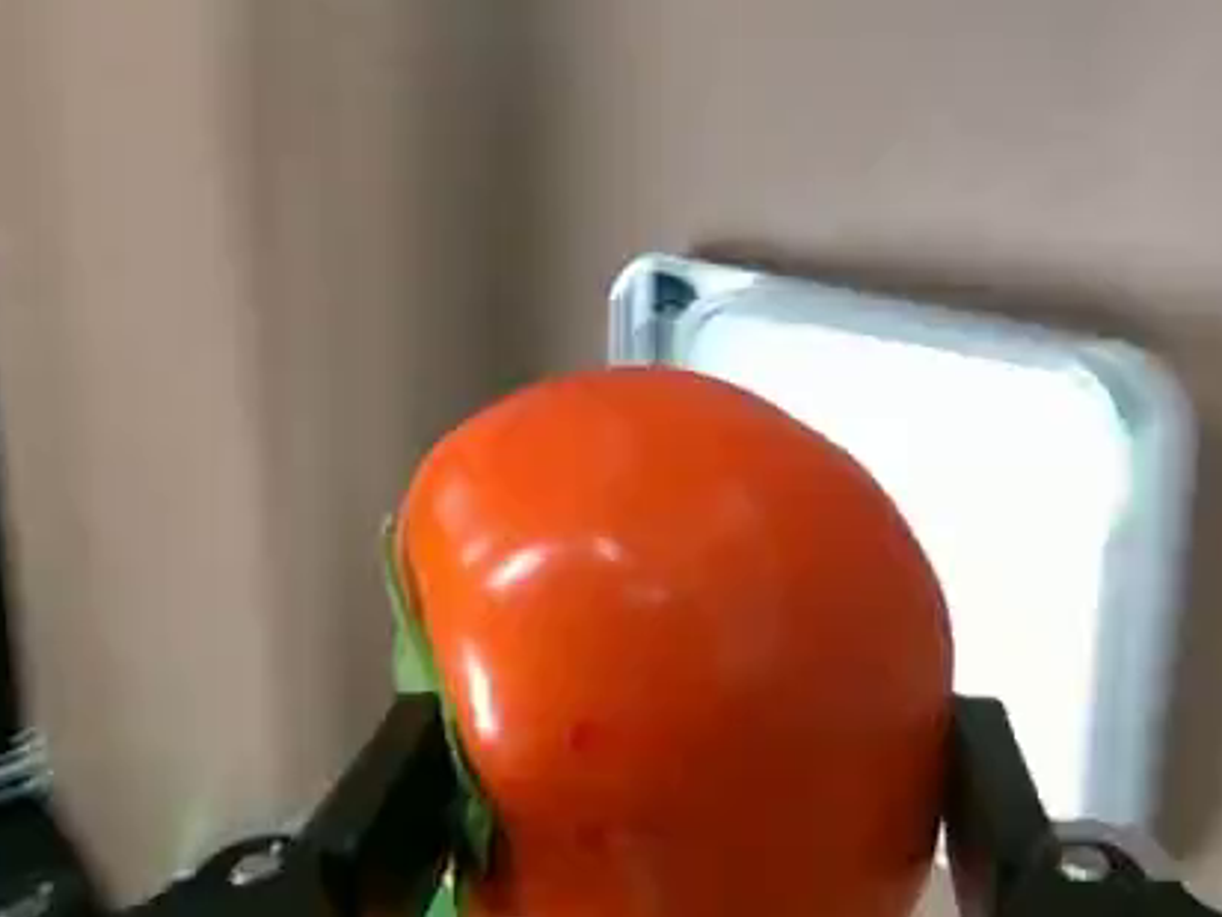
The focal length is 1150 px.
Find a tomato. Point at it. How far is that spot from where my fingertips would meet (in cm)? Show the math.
Where the fingertips would meet: pixel (706, 731), depth ≈ 15.6 cm
Tomato: pixel (683, 606), depth ≈ 12.6 cm
Forward = object depth − fingertip depth = 12.6 − 15.6 = -3.0 cm
Right of the fingertips ≈ -0.1 cm
Down from the fingertips ≈ -2.4 cm
Distance = √(forward² + right² + down²) = √((-3.0)² + (-0.1)² + (-2.4)²) = 3.8 cm
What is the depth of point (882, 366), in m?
0.298
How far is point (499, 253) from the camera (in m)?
0.483
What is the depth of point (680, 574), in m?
0.127
